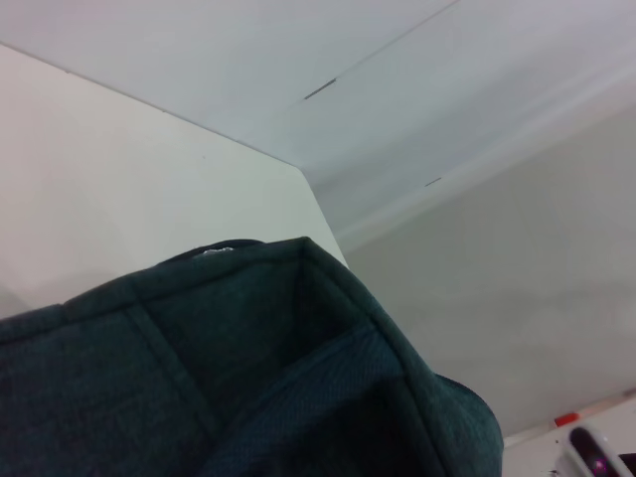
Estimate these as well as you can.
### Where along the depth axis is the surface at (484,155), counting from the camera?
1320 mm.

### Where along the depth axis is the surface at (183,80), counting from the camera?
580 mm.

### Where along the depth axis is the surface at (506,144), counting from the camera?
1301 mm.

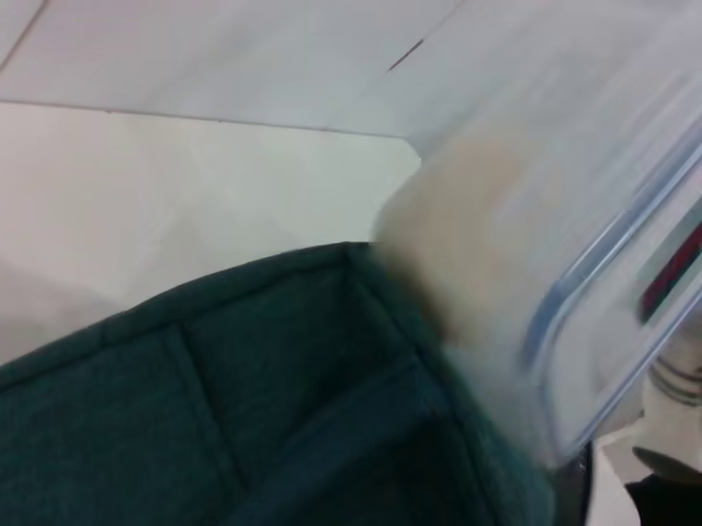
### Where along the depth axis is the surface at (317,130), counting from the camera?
745 mm.

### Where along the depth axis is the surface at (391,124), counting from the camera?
837 mm.

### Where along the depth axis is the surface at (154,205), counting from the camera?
491 mm.

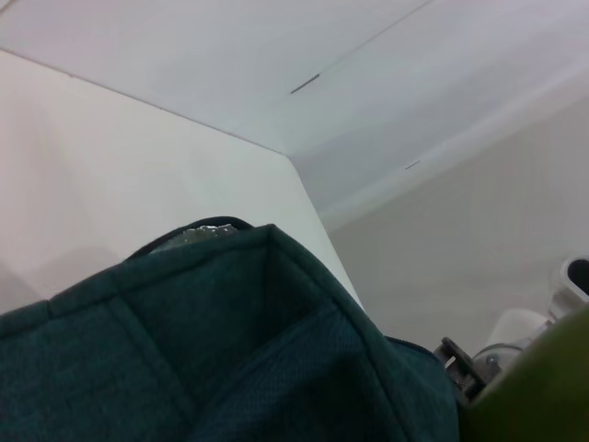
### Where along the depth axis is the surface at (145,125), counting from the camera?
591 mm.

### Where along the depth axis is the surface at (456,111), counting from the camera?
1103 mm.

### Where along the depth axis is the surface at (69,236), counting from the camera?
411 mm.

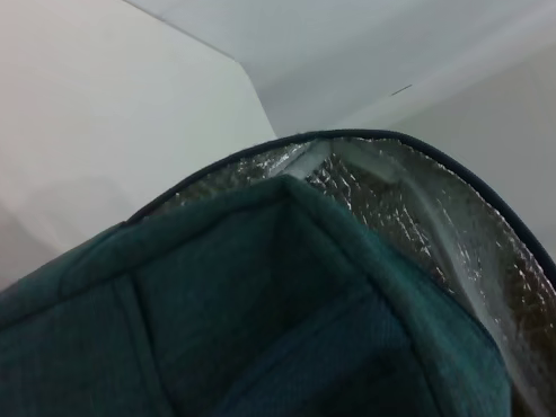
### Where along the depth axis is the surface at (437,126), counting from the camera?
1485 mm.

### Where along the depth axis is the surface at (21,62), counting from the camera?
408 mm.

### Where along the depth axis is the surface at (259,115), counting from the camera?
822 mm.

